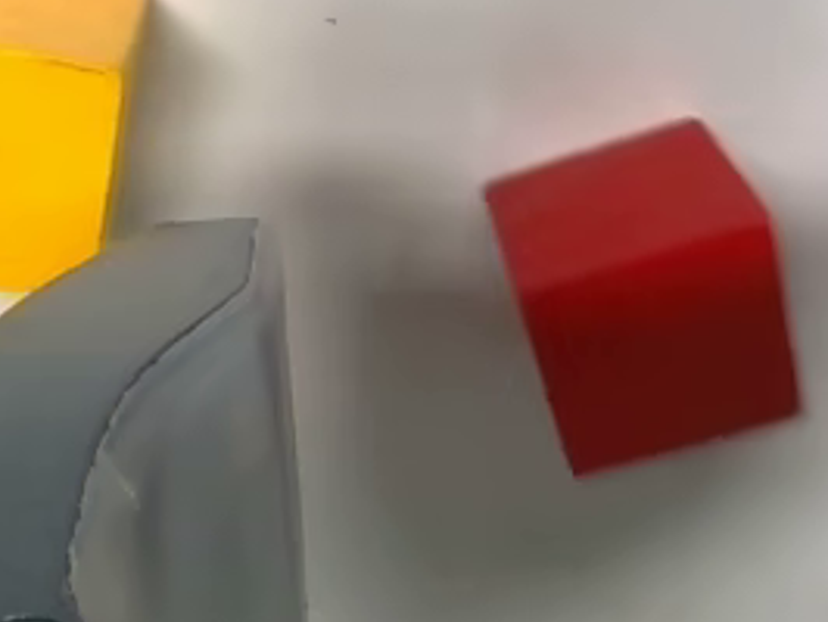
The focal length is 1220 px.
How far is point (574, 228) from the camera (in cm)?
19.8
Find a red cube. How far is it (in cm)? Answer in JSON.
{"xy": [636, 241], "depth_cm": 19.0}
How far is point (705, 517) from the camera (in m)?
0.263
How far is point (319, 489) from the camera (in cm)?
26.0
